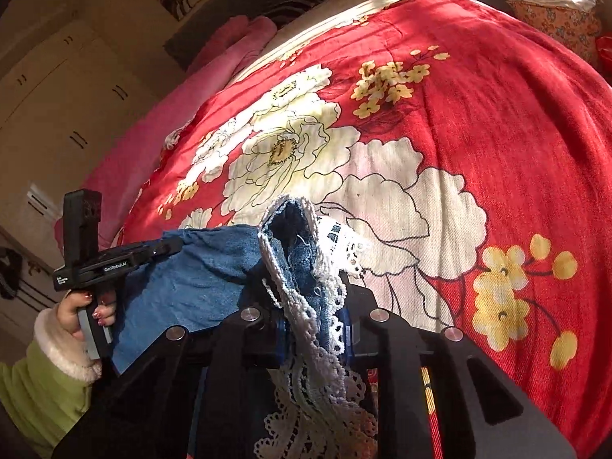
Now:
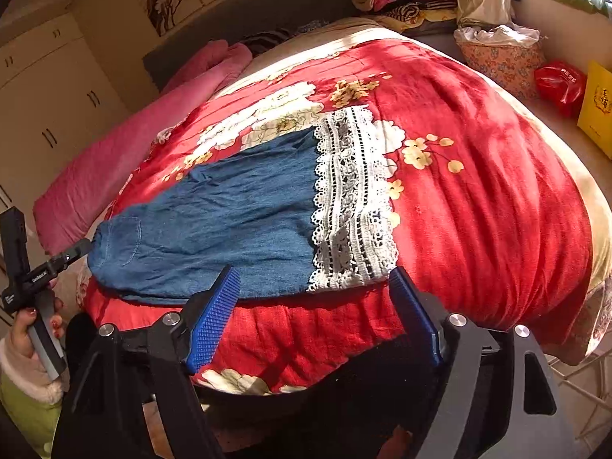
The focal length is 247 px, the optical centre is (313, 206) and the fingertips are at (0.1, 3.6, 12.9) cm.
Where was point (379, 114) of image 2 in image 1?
[435, 151]
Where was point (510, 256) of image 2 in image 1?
out of view
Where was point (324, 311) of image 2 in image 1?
out of view
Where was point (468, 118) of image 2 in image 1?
[604, 189]
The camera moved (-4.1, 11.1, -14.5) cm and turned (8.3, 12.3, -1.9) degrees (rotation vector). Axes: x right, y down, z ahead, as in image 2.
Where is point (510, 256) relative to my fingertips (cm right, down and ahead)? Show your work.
In image 1: out of view, so can't triangulate
Estimated depth ≈ 14.2 cm
Right of the camera ≈ 15.1 cm
Down from the camera ≈ 3.8 cm
Offset = (right, down, depth) − fingertips = (15.1, 3.8, 14.2) − (0.1, 3.6, 12.9) = (15.0, 0.2, 1.3) cm
Would closing now pinch that exact spot? no
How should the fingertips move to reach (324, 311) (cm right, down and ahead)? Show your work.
In image 1: out of view, so can't triangulate
Estimated depth ≈ 17.9 cm
Right of the camera ≈ 0.8 cm
Down from the camera ≈ 8.2 cm
Offset = (right, down, depth) − fingertips = (0.8, 8.2, 17.9) − (0.1, 3.6, 12.9) = (0.7, 4.6, 5.0) cm
Would closing now pinch that exact spot? no
